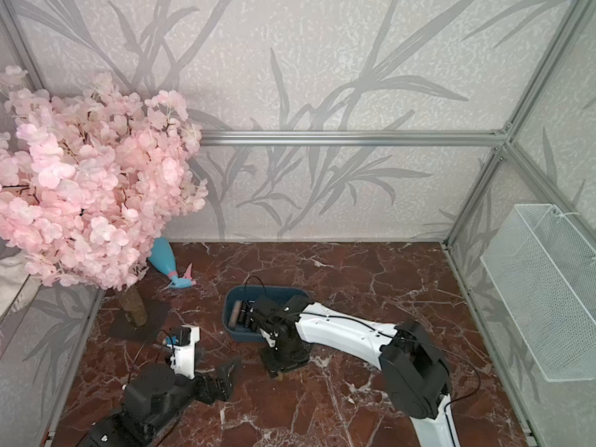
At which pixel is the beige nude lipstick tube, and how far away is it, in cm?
(233, 323), 101.0 cm
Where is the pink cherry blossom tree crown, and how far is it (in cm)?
(77, 207), 59.9 cm
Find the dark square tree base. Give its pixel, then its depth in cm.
(122, 327), 100.8 cm
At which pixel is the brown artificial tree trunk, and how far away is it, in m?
(130, 301), 0.921 m
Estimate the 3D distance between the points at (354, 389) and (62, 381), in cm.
78.0
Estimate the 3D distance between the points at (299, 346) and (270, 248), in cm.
51.6
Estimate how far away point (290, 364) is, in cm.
80.7
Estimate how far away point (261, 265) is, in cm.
116.8
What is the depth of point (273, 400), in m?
0.889
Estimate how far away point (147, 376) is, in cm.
53.9
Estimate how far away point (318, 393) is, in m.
0.897
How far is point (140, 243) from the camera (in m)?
0.704
